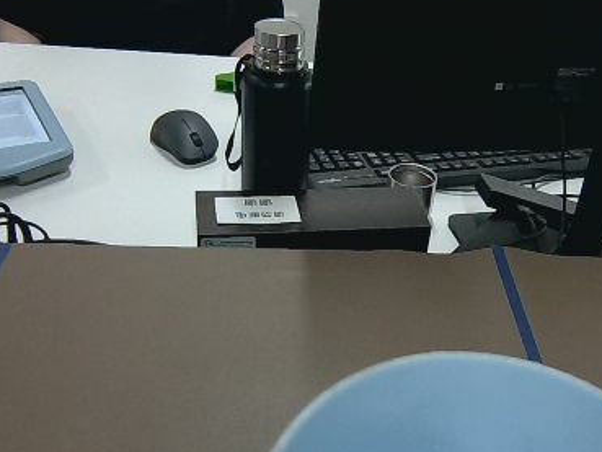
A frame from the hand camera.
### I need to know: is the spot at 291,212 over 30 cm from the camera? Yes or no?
Yes.

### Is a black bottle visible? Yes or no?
Yes.

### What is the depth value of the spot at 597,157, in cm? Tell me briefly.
It's roughly 67.6 cm from the lens.

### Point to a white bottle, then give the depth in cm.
No white bottle in view, so I can't say.

